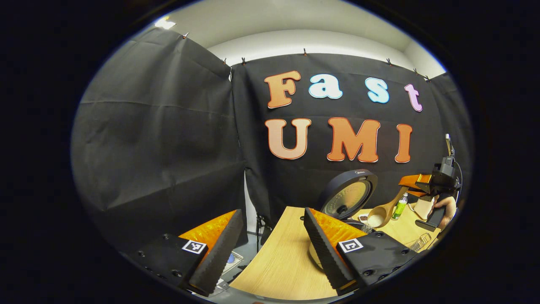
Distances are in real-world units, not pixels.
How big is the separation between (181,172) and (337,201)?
64.4cm

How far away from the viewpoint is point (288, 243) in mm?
488

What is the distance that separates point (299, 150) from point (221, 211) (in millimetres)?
682

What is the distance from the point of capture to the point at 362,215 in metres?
0.598

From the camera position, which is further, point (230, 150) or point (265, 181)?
point (265, 181)

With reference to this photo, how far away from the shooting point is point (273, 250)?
44.4 cm

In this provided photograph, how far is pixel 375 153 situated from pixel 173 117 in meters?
1.146

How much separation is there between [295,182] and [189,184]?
0.672 meters

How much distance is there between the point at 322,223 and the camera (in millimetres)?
108

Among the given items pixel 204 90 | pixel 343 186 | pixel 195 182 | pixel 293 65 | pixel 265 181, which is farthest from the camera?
pixel 265 181

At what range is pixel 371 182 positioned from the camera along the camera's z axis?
1.064 feet

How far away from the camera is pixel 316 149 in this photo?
82.7 cm

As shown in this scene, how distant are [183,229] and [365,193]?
0.795 m

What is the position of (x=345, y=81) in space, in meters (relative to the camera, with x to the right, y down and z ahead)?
(0.503, -0.551, 0.685)

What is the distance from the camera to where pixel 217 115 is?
0.826 metres

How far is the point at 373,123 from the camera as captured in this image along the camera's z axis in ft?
2.122

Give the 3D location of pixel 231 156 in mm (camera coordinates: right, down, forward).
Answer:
(-280, 18, 923)

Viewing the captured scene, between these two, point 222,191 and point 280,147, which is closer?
point 222,191

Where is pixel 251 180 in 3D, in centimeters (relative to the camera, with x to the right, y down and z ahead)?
(-16.0, 24.9, 107.6)

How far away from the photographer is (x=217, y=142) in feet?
2.636

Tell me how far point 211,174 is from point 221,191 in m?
0.144

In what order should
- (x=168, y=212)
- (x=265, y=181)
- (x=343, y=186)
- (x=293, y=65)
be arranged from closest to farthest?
(x=343, y=186) → (x=168, y=212) → (x=293, y=65) → (x=265, y=181)

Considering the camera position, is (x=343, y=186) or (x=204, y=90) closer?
(x=343, y=186)
